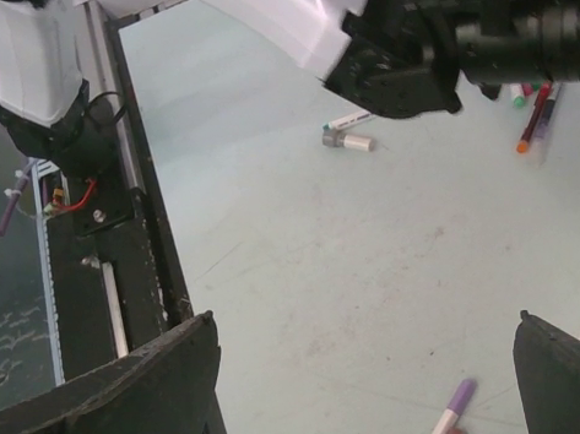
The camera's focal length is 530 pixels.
### From the fingertips, how far forward (along the gripper axis) is the purple marker at pixel (459, 402)? Tell me briefly.
Roughly 118 millimetres ahead of the tips.

### left or right of the gripper, the purple marker at pixel (459, 402)? Tell me briefly.
Right, as far as I can tell.

